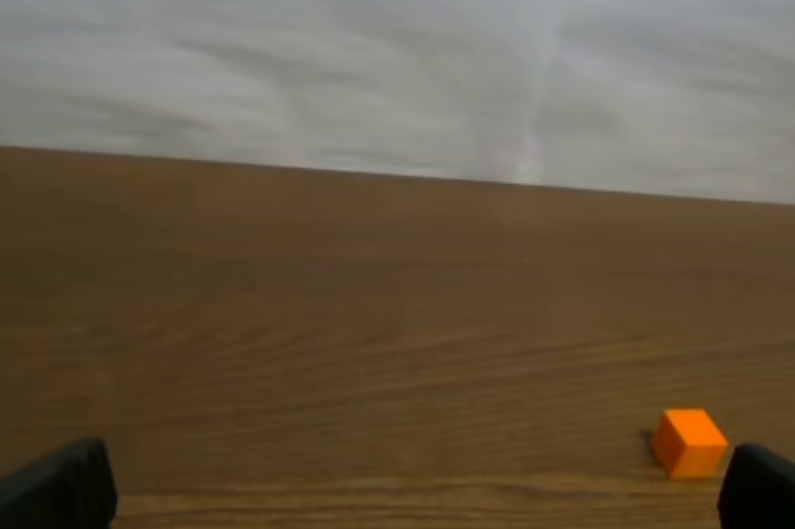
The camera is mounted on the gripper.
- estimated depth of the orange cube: 33.5 centimetres
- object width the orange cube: 3.8 centimetres
